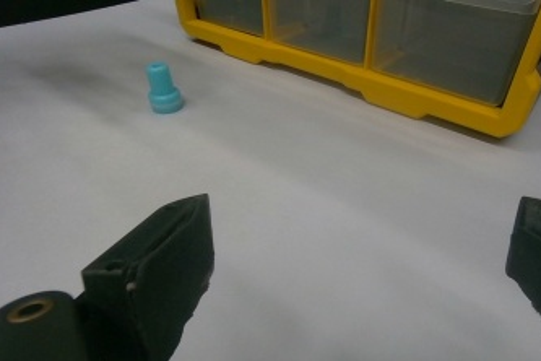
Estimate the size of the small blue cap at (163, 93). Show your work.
Real span ~ 3.8 cm
Edge pixels: (150, 66), (171, 111)
Span in the image = sqrt((171 - 150)**2 + (111 - 66)**2) = 50 px
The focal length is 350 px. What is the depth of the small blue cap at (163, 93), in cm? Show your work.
Distance = focal length * real span / span in the image = 350 * 3.8 / 50 = 26.6 cm
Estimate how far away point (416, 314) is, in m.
0.16
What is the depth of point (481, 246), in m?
0.20
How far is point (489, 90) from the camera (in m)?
0.26
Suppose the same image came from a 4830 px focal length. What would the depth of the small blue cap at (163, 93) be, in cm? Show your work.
Distance = focal length * real span / span in the image = 4830 * 3.8 / 50 = 367.1 cm
